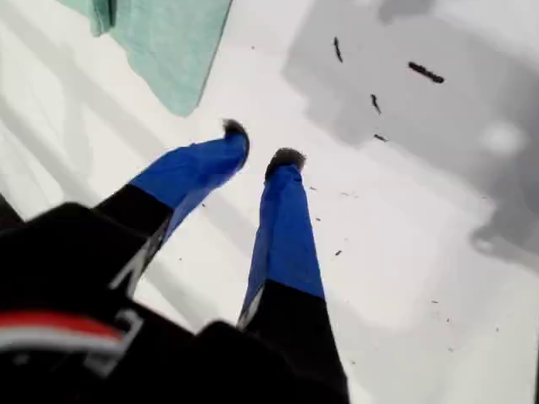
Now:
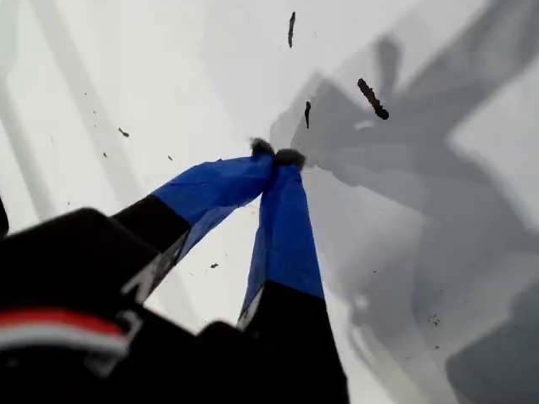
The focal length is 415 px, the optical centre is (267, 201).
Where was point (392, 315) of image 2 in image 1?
[535, 207]
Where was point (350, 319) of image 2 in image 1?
[497, 231]
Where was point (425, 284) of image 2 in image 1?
out of view
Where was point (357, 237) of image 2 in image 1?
[479, 154]
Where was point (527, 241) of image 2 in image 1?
out of view
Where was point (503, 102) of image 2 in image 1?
out of view
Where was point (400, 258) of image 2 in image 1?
[524, 153]
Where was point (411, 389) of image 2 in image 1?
out of view
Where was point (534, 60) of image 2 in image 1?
out of view
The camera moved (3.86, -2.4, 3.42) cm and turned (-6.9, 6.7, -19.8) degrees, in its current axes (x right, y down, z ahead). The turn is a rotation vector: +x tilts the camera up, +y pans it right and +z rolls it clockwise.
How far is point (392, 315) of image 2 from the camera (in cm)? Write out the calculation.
In image 1: (535, 207)
Lens distortion: small
With the camera's turn undone = (535, 207) rotated by (6.9, -6.7, 19.8) degrees = (462, 235)
Disparity in y = 235 - 315 = -80 px
Pixels from centre = 235 - 201 = 34 px
Depth = (focal length · move down - pixels from centre · move ahead) / disparity = (415 · (-2.4) - 34 · 3.42) / (-80) = (-996 - 116.28) / (-80) = -1112.28 / (-80) = 13.9 cm
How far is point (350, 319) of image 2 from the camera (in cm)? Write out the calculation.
In image 1: (497, 231)
Lens distortion: small
With the camera's turn undone = (497, 231) rotated by (6.9, -6.7, 19.8) degrees = (422, 245)
Disparity in y = 245 - 319 = -74 px
Pixels from centre = 245 - 201 = 44 px
Depth = (focal length · move down - pixels from centre · move ahead) / disparity = (415 · (-2.4) - 44 · 3.42) / (-74) = (-996 - 150.48) / (-74) = -1146.48 / (-74) = 15.5 cm
